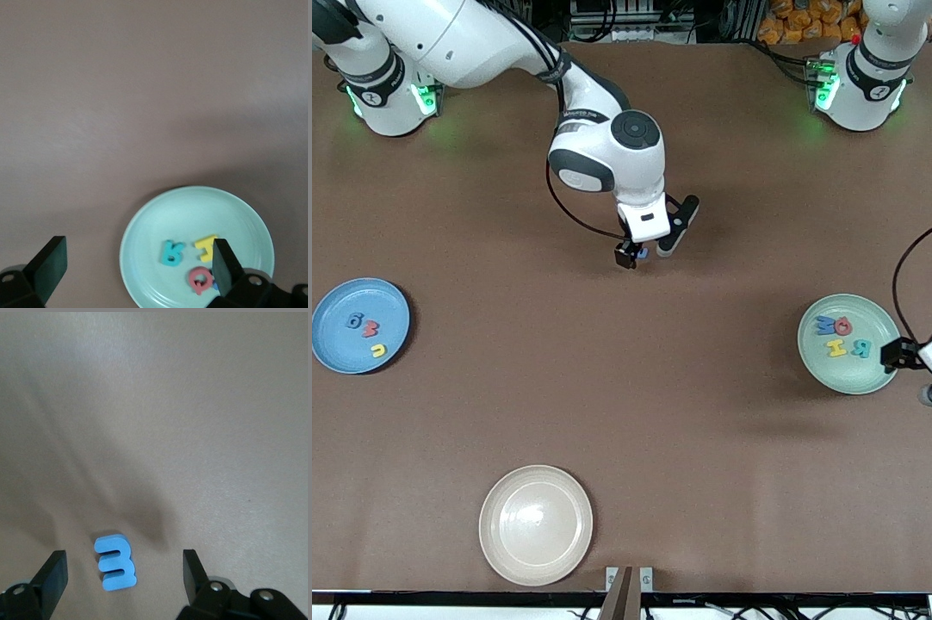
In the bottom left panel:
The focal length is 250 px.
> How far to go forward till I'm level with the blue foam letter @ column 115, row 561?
Approx. 7 millimeters.
